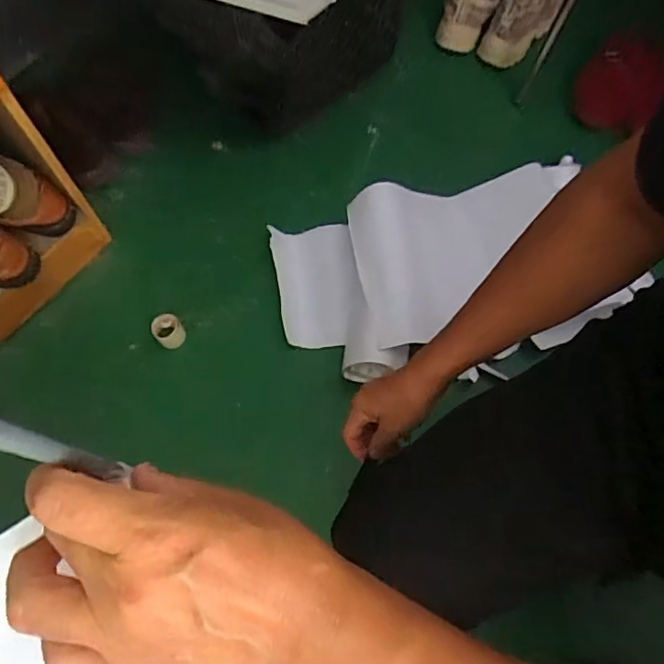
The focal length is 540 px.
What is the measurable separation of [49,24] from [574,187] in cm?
112.5

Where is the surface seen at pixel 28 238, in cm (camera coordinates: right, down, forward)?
(-50.1, -15.3, 89.3)

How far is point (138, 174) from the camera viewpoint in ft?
3.562

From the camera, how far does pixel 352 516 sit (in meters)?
0.552

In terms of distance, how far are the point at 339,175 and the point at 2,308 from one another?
0.681 m

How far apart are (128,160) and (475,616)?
3.237 ft

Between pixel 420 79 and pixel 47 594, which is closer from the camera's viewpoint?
pixel 47 594

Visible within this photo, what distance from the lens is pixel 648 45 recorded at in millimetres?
1054

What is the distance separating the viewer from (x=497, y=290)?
0.507 meters

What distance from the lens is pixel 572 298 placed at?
490 millimetres

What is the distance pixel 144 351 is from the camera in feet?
3.449

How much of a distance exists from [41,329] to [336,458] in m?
0.579

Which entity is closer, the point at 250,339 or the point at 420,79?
the point at 250,339

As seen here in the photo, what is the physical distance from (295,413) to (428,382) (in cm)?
40.6

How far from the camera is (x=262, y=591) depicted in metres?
0.223

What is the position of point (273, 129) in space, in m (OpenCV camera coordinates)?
(-0.131, -0.443, 1.225)

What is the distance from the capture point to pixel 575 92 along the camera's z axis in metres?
1.096

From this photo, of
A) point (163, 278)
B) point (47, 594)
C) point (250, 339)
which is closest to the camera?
point (47, 594)

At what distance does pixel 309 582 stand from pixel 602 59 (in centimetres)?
114.9

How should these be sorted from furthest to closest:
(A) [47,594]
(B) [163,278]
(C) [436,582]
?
(B) [163,278], (C) [436,582], (A) [47,594]

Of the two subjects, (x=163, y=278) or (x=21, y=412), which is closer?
(x=21, y=412)

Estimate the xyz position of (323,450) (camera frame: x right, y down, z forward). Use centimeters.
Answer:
(-1.5, 20.5, 91.7)

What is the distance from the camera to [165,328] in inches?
35.33
